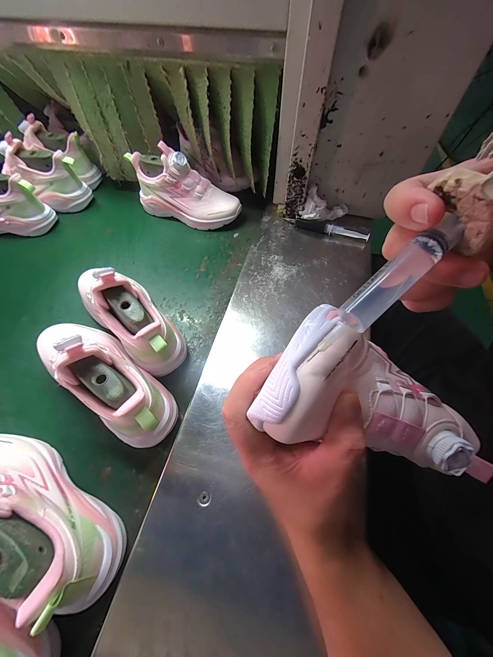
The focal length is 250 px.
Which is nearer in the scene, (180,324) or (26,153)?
(180,324)

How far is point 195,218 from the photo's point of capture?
1.852 ft

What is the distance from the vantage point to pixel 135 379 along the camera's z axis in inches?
12.15

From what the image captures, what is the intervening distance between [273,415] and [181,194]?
55.7cm

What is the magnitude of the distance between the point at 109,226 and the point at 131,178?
5.55 inches

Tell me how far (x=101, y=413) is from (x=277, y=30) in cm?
57.0

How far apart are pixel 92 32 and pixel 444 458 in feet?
2.52

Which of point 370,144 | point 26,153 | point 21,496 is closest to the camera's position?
point 21,496

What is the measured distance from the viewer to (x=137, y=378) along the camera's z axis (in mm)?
312

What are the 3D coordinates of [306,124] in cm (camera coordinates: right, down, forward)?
(9.8, -33.6, 40.8)

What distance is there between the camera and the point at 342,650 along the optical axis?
0.17 m

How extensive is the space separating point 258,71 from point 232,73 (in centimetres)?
4.8

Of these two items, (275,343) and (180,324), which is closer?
(275,343)

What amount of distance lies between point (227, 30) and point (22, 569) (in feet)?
2.23

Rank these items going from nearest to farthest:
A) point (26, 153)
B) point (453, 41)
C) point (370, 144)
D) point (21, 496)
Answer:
1. point (21, 496)
2. point (453, 41)
3. point (370, 144)
4. point (26, 153)

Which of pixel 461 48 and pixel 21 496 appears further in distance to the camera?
pixel 461 48

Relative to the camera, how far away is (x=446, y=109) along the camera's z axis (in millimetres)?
378

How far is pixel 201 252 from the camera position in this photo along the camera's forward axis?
1.763ft

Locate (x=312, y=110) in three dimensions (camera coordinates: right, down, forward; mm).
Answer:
(105, -344, 391)

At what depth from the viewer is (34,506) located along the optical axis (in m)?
0.24

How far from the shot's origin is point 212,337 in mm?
434

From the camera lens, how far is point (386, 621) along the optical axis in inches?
6.88

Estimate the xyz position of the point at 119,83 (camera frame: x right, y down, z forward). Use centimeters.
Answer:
(-24.3, -46.9, 47.5)
